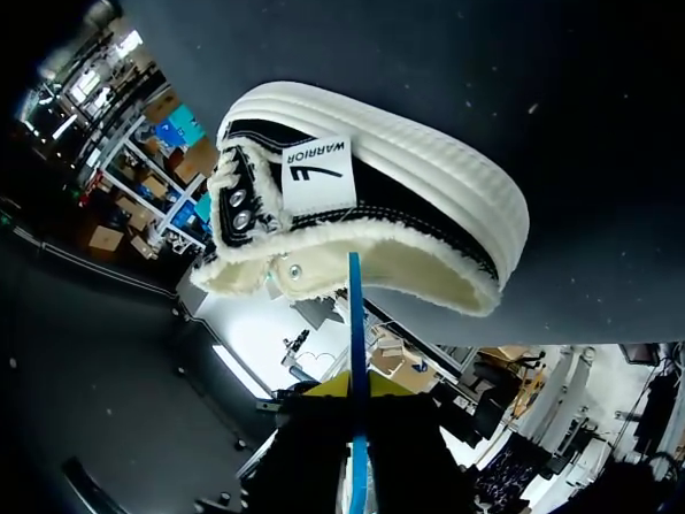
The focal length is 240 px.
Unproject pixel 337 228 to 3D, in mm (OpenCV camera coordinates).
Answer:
(-2, -11, 95)

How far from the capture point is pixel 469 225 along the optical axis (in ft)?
0.266

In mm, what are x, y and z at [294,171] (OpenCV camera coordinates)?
(-22, -39, 104)

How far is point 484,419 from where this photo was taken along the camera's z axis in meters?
1.681

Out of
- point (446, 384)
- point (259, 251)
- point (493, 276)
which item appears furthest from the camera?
point (446, 384)

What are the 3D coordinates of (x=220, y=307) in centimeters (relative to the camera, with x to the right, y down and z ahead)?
(-204.6, 79.7, 359.1)

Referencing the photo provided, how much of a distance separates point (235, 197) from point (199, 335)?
426.7cm

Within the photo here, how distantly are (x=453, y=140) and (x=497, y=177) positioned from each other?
25 millimetres

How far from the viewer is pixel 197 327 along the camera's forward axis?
3485 millimetres

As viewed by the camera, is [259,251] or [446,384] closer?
[259,251]

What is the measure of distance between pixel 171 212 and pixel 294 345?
2.306 meters

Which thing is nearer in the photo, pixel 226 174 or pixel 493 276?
pixel 493 276

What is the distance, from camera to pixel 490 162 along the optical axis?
83 mm

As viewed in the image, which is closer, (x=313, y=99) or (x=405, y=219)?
(x=405, y=219)

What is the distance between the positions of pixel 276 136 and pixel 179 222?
11.052 ft

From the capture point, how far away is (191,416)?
7.839 ft

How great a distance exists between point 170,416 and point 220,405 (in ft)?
3.260

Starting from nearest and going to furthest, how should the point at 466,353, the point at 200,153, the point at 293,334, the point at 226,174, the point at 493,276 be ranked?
the point at 493,276 < the point at 226,174 < the point at 466,353 < the point at 200,153 < the point at 293,334

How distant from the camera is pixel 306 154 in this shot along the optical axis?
4.02 inches

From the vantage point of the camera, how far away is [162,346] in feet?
9.340

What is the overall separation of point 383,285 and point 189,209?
3.343m

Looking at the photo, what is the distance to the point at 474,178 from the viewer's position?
3.24 inches

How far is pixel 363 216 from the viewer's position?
92mm
